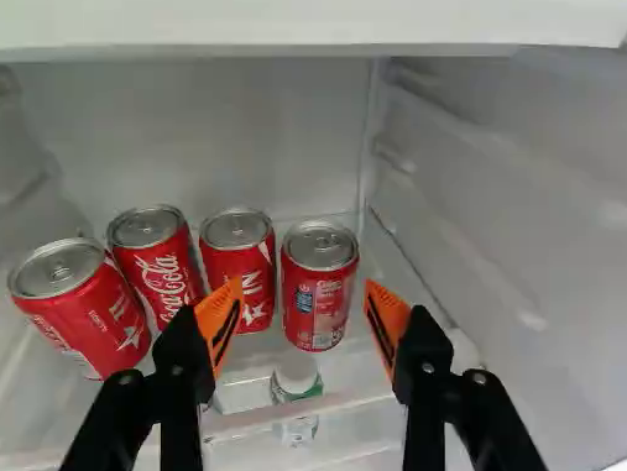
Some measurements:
- distance from the point at 292,126 to the fridge located at 193,130: 11.6 cm
- the fridge located at 193,130 depth: 33.8 cm
- estimated depth of the red drink can located at 320,291: 20.2 cm
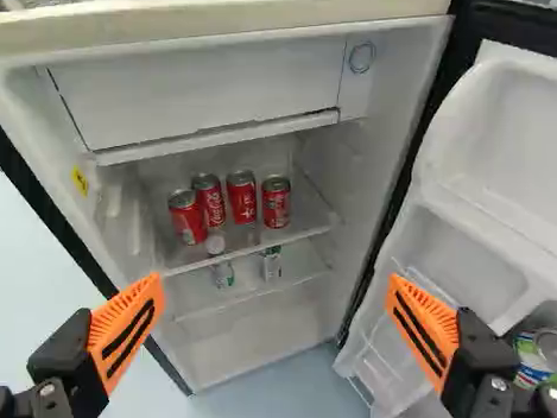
- distance from the point at 459,163 to the freezer box located at 198,92: 30.6 cm
- the freezer box located at 198,92 depth: 33.5 cm
- estimated depth of the fridge located at 239,30: 23.9 cm
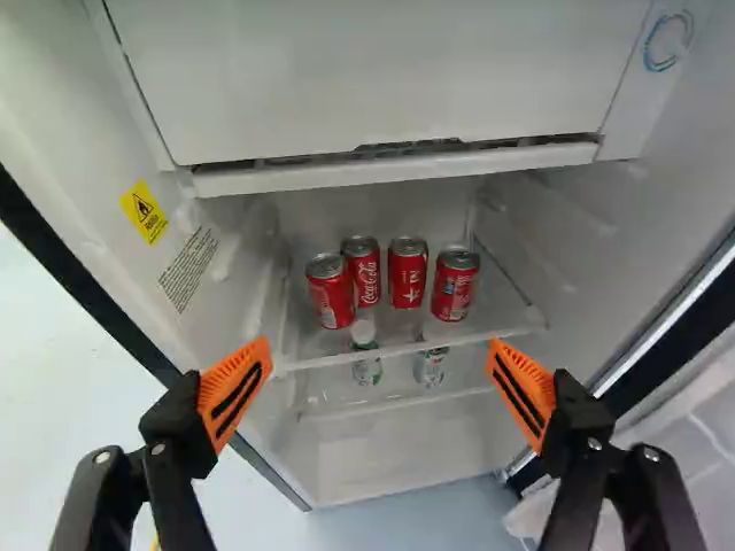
- distance from the point at 472,229 to the small white-lined fridge located at 379,459: 53.7 cm
- the small white-lined fridge located at 379,459 depth: 59.7 cm
- estimated depth of the point at 399,441: 62.2 cm
